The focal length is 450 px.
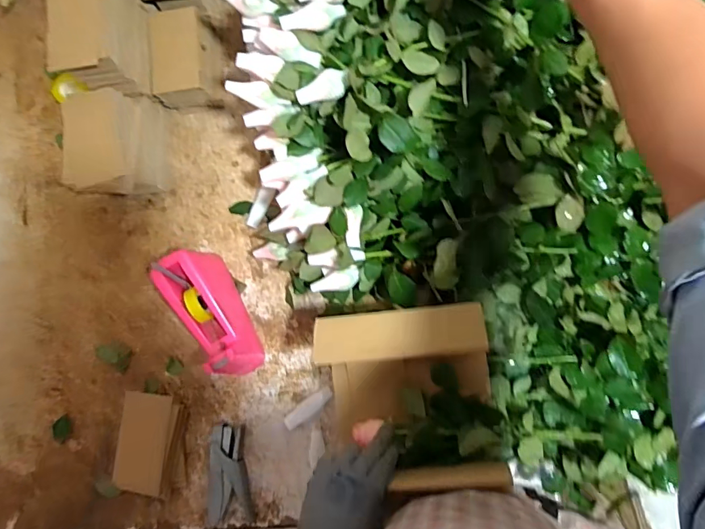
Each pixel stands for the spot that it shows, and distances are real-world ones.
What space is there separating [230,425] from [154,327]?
0.217 metres

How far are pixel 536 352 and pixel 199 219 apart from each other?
574 millimetres

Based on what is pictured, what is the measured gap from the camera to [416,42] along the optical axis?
573 mm

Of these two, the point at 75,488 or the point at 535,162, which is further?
the point at 75,488

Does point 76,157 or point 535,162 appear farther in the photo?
point 76,157

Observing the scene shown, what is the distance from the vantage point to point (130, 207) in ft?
2.562

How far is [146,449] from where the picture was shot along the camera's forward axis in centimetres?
69.8

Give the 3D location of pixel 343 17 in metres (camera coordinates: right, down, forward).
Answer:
(-0.010, -0.314, 0.569)

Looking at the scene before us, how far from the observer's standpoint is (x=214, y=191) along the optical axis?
0.769 meters

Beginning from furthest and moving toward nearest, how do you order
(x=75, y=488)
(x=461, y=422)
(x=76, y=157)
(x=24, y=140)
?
(x=24, y=140), (x=75, y=488), (x=76, y=157), (x=461, y=422)

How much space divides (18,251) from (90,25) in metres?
0.412

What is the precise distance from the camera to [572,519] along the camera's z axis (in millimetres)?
558

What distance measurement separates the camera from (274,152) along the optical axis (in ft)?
1.997

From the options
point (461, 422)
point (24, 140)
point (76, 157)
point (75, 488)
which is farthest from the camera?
point (24, 140)

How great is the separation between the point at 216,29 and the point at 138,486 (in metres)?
0.760

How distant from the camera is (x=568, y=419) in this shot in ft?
1.867

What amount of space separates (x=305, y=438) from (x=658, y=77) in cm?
63.1

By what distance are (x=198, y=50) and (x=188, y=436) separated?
614mm

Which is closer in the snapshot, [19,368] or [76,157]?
[76,157]

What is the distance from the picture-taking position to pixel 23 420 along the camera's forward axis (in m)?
0.759

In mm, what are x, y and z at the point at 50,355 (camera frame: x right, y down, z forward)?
(-492, 148, 747)

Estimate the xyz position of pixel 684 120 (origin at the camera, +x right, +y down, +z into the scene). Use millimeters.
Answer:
(200, -87, 265)

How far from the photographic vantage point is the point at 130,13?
708 mm
